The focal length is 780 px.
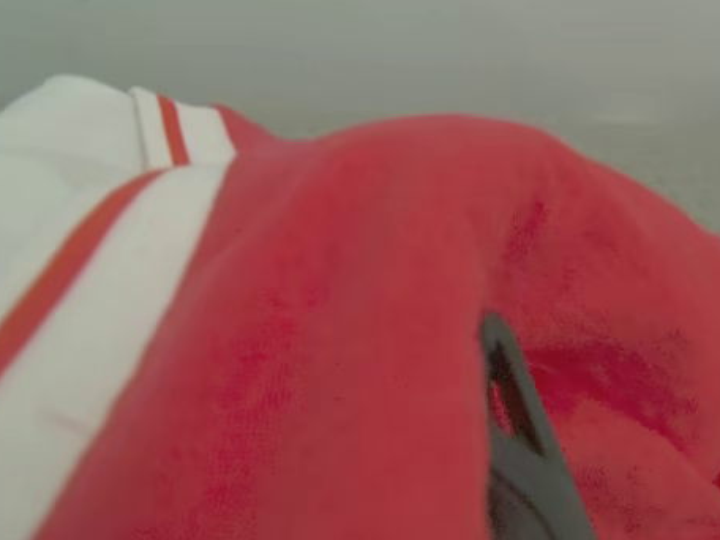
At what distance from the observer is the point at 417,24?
51.9cm

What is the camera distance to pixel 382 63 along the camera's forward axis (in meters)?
0.538

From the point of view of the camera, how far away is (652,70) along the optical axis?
0.574 metres

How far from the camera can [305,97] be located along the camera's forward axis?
1.801 ft

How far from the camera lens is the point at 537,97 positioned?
1.898ft

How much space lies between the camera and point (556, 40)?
21.39 inches

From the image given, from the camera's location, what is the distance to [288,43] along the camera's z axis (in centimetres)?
51.7
